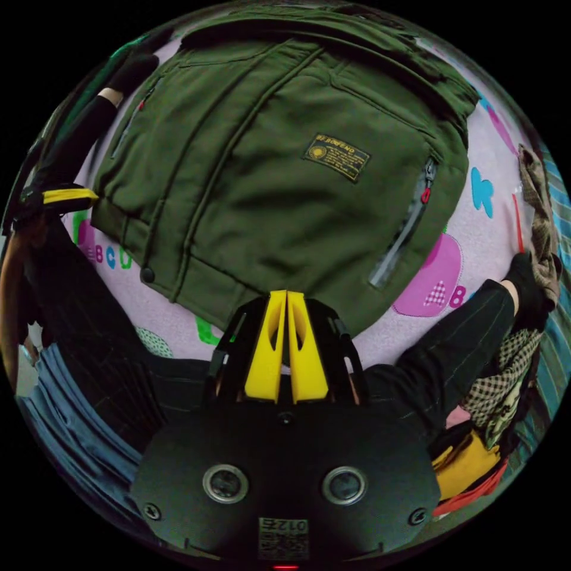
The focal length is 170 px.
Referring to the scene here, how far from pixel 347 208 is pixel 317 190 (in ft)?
0.08

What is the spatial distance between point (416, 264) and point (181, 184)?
20.5cm

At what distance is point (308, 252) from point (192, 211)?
4.07 inches

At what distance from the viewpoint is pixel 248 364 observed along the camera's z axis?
0.218 ft

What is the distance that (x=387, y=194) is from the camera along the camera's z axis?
0.10m

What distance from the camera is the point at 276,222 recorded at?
0.12 metres

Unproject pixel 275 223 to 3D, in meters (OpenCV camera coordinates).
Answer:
(-0.009, -0.051, 0.123)

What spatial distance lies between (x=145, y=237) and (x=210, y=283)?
9.1 cm

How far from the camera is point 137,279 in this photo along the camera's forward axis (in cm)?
16.9

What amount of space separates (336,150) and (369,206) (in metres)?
0.05

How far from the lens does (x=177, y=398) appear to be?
13.6 centimetres

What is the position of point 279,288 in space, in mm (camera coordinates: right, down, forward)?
(-6, -2, 139)

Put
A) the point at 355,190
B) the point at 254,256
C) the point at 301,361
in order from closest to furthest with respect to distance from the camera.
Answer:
the point at 301,361 → the point at 355,190 → the point at 254,256

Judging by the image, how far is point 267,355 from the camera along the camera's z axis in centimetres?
7.1

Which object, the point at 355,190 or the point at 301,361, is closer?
the point at 301,361

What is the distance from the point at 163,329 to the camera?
0.19 m

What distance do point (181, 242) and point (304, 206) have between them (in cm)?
10.9

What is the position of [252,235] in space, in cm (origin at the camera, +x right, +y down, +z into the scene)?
(-2.7, -4.4, 12.7)

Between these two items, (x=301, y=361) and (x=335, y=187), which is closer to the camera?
(x=301, y=361)

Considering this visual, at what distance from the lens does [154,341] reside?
20.5cm

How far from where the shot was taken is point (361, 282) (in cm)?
12.4

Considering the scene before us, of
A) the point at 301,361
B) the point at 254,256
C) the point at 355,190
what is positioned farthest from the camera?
the point at 254,256
